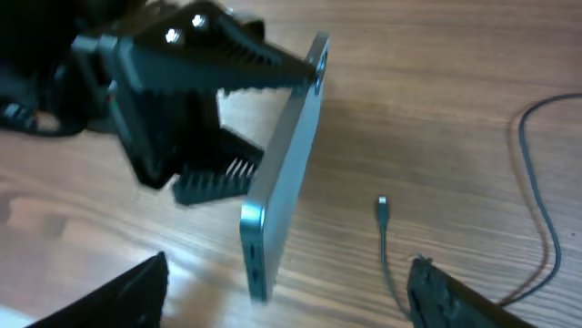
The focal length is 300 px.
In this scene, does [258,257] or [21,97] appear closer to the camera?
[258,257]

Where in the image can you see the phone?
[286,164]

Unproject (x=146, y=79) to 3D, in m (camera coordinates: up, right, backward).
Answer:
(0.037, -0.063, -0.131)

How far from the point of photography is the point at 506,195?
1.089ft

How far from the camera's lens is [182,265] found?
0.427m

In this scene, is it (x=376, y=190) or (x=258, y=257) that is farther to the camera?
(x=376, y=190)

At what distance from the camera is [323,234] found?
380 mm

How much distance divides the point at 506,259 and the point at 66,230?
0.629m

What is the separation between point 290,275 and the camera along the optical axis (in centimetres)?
38.8

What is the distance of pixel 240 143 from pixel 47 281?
0.502 m

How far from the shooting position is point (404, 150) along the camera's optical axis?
0.361 m

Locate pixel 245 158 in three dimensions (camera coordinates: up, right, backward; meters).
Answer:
(0.004, -0.030, -0.205)

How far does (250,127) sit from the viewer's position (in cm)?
41.1

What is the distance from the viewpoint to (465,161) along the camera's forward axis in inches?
13.52

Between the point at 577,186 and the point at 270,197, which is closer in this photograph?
the point at 270,197

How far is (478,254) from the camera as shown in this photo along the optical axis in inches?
13.21

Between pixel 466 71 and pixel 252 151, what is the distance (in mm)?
293

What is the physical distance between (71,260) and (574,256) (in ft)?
2.239
